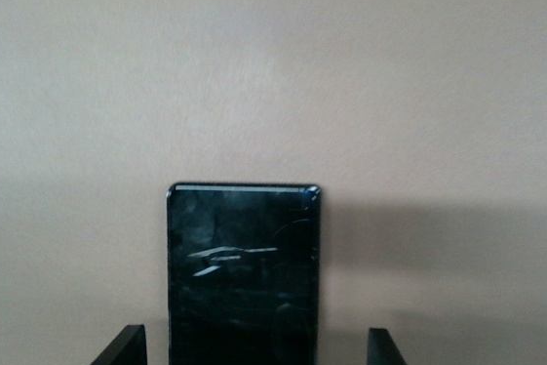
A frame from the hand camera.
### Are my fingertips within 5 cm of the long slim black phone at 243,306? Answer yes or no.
yes

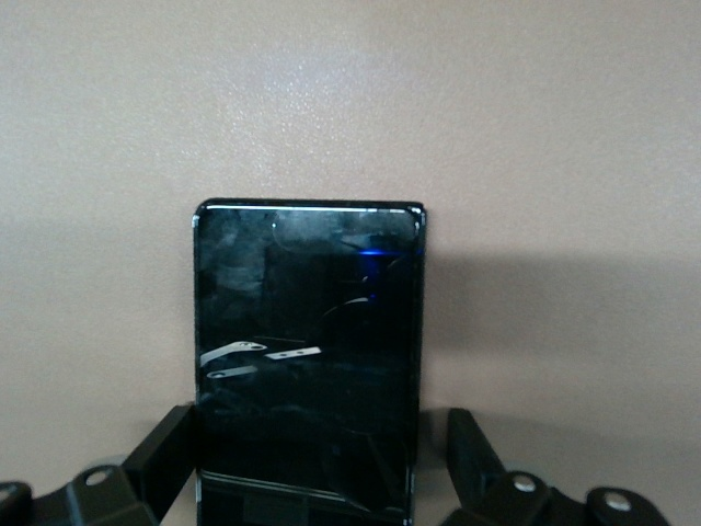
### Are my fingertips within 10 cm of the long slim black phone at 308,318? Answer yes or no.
yes

